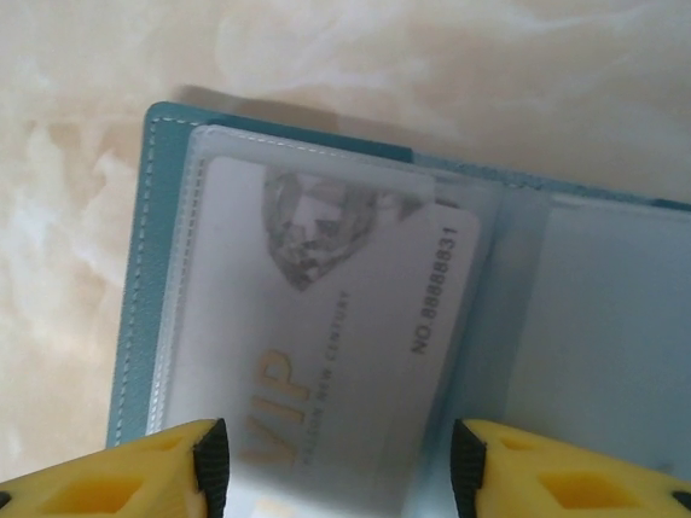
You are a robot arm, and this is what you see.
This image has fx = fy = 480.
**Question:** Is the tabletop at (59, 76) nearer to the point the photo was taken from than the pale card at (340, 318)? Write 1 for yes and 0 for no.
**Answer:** 0

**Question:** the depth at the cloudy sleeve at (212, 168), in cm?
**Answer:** It's 9.8 centimeters away.

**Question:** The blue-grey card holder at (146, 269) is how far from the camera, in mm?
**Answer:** It's roughly 111 millimeters from the lens.

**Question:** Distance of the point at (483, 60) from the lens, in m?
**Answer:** 0.091 meters from the camera.

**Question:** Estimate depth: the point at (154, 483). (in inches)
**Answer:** Somewhere near 2.6 inches.

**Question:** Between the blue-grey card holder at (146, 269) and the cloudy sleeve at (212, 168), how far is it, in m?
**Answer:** My estimate is 0.031 meters.

